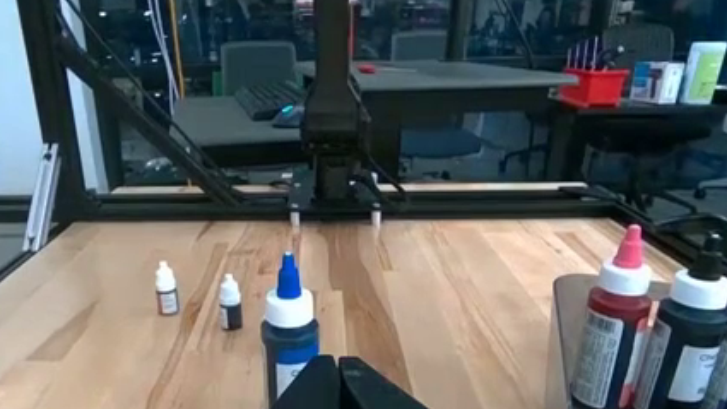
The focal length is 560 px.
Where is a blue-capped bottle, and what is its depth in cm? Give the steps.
Location: (288, 329)
Edges: (261, 330), (318, 325)
Size in the image = sqrt((318 - 261)**2 + (330 - 325)**2) = 57 px
Physical size ~ 3.2 cm
Depth = focal length * physical size / size in the image = 560 * 3.2 / 57 = 31.4 cm
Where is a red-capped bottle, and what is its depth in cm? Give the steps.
Location: (618, 303)
Edges: (587, 311), (647, 324)
Size in the image = sqrt((647 - 587)**2 + (324 - 311)**2) = 61 px
Physical size ~ 3.5 cm
Depth = focal length * physical size / size in the image = 560 * 3.5 / 61 = 32.1 cm
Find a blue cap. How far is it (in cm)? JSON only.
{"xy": [288, 290], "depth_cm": 31.3}
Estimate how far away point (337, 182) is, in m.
0.738
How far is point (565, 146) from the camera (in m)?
2.620
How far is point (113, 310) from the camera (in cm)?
52.1
